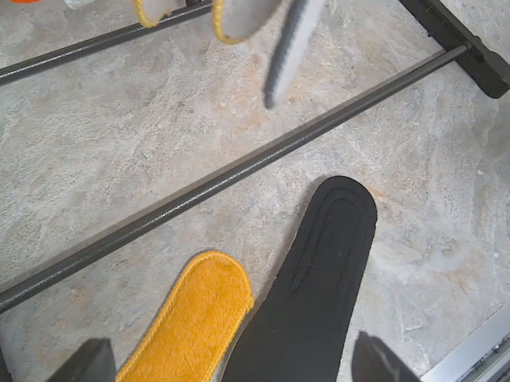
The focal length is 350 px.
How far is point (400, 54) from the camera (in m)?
0.432
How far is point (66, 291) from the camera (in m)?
0.269
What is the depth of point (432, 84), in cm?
41.7
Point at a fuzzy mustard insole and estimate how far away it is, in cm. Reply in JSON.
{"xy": [167, 373], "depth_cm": 25.4}
